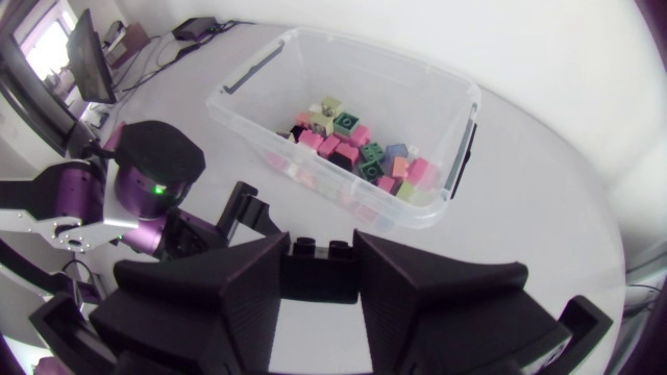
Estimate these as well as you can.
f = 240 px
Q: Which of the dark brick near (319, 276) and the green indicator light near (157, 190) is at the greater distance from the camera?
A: green indicator light
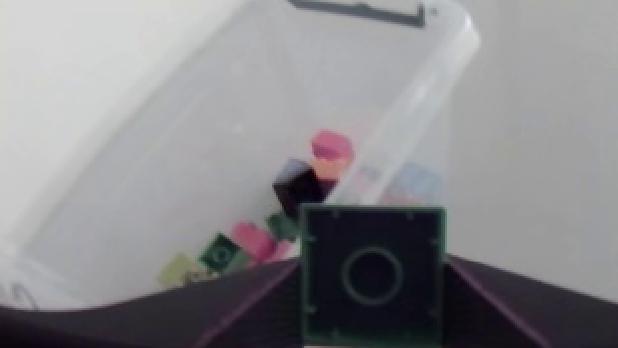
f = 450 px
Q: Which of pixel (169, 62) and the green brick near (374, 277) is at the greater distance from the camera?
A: pixel (169, 62)
